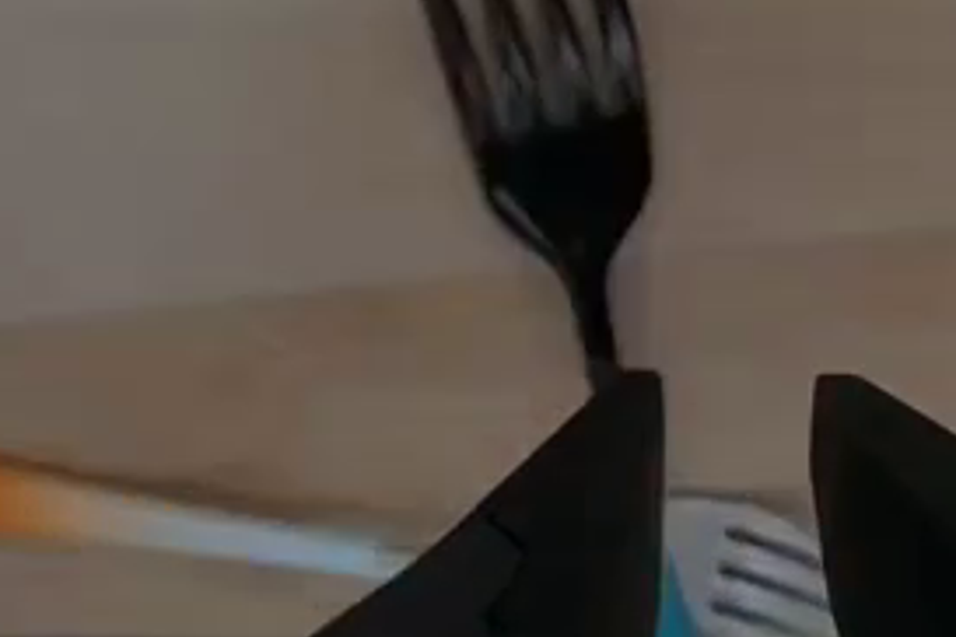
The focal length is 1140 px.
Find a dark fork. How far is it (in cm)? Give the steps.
Pixel: (544, 64)
Endpoints: (458, 111), (639, 56)
Span in the image = √((639 - 458)² + (111 - 56)²) = 189 px
Real span ≈ 2.3 cm
Depth = focal length × real span / span in the image = 1140 × 2.3 / 189 = 13.9 cm
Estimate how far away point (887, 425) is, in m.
0.09
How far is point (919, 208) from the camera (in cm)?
14.6
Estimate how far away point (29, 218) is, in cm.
14.4
